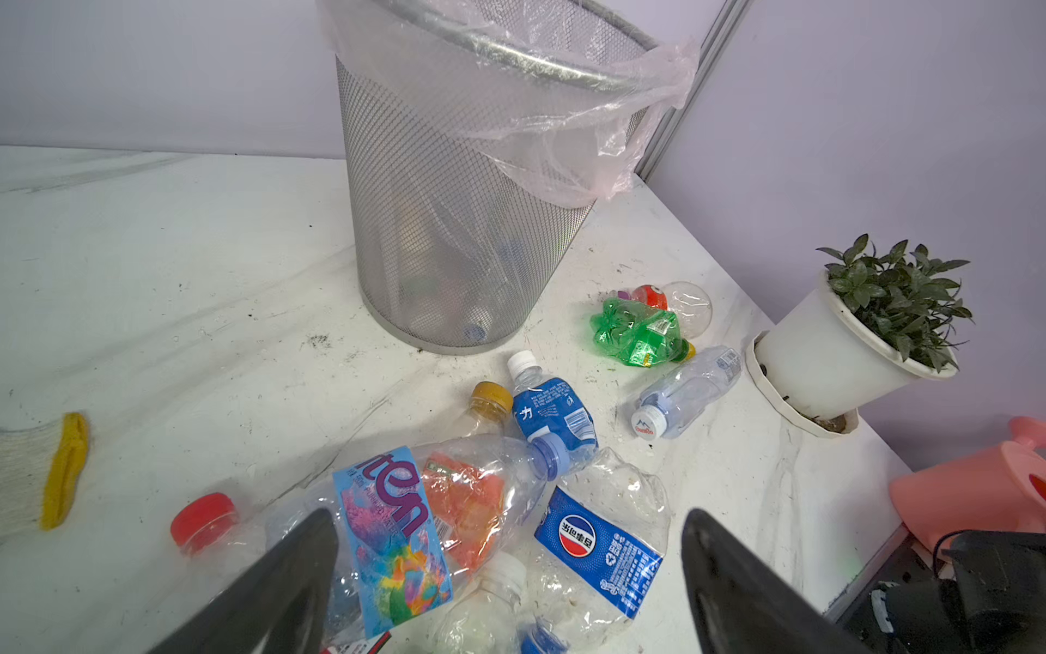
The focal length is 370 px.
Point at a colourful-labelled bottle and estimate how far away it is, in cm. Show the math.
Pixel: (637, 330)
Edge pixels: (633, 365), (651, 307)
Apparent span = sqrt((651 - 633)**2 + (365 - 307)**2) = 61 px
Physical span ~ 7.5 cm
Distance = focal length * physical span / apparent span = 370 * 7.5 / 61 = 45.5 cm
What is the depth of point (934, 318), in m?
0.409
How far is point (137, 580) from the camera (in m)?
0.233
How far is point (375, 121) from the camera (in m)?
0.245
